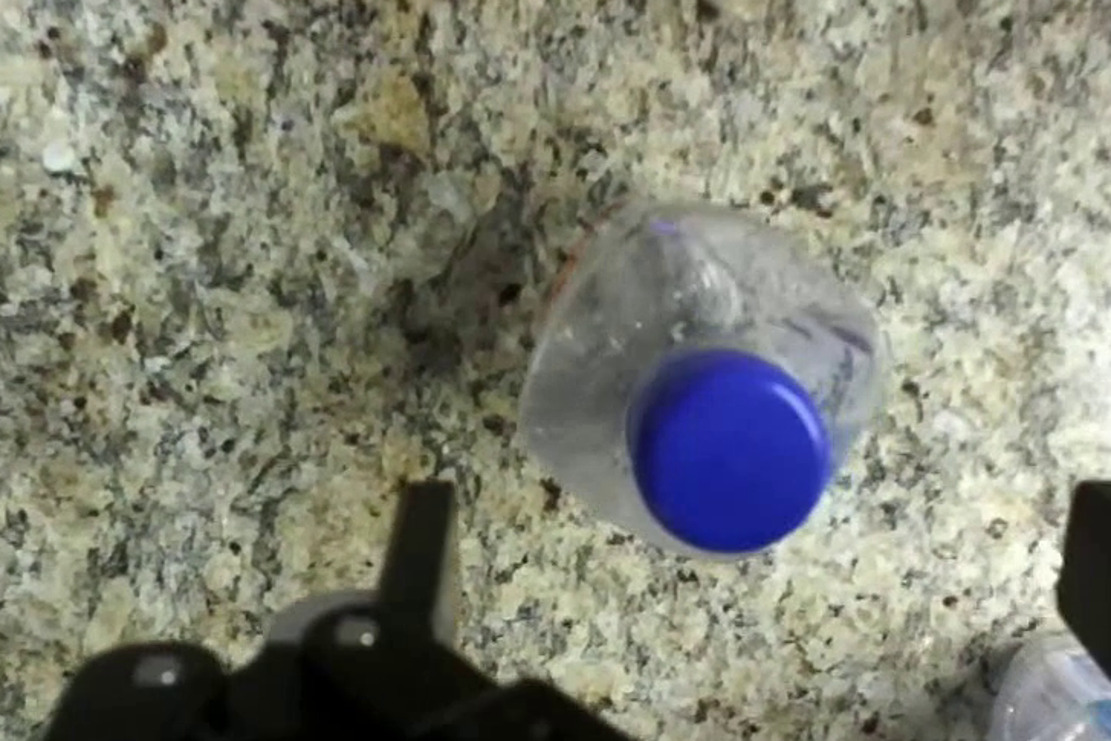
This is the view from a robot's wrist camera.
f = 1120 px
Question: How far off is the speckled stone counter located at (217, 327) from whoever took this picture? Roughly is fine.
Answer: 14 inches

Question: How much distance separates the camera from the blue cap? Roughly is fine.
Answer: 7 inches

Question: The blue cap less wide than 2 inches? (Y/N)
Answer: Y

